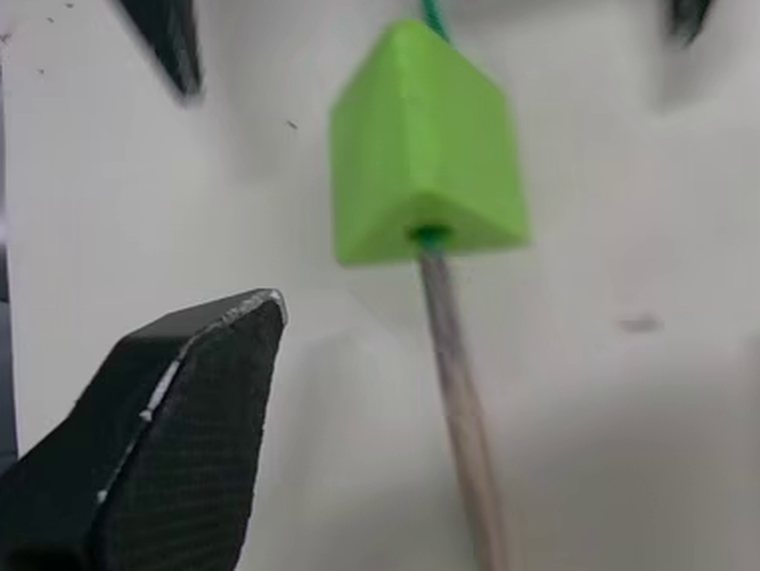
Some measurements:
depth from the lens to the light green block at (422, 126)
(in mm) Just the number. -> 114
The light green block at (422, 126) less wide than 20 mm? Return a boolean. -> False
